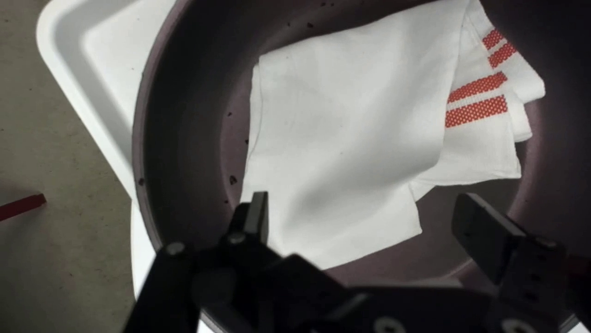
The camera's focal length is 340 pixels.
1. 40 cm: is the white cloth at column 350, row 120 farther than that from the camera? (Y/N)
N.
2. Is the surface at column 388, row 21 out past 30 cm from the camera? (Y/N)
N.
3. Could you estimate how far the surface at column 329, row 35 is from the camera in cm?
The photo places the surface at column 329, row 35 at a depth of 23.6 cm.
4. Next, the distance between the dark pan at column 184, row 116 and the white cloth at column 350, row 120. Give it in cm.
The dark pan at column 184, row 116 and the white cloth at column 350, row 120 are 11.9 cm apart.
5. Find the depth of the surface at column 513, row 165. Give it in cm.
The photo places the surface at column 513, row 165 at a depth of 20.2 cm.
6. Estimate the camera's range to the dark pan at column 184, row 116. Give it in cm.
The dark pan at column 184, row 116 appears at a camera distance of 24.4 cm.
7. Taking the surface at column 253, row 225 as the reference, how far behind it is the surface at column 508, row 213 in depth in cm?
The extra depth of the surface at column 508, row 213 over the surface at column 253, row 225 is 13.6 cm.
